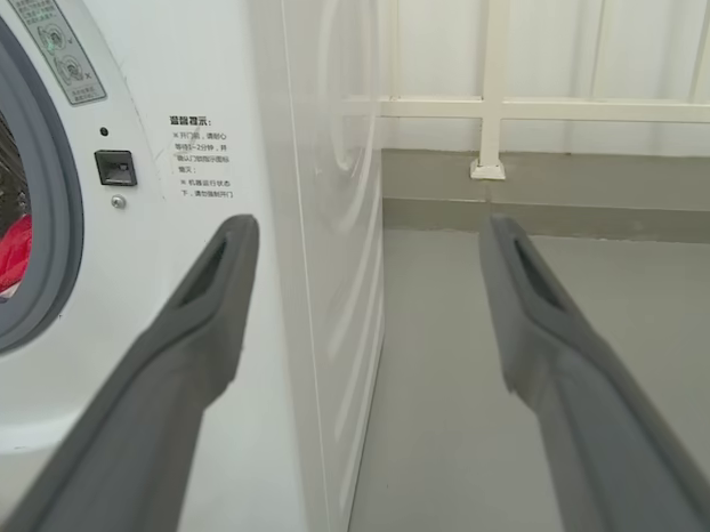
1. Measure the printed notice @ (201, 143) for me, longest side.
0.046 m
2. Give your best guess for how wide the printed notice @ (201, 143) is.
0.031 m
3. What is the distance between the camera and the printed notice @ (201, 143)?
0.291 m
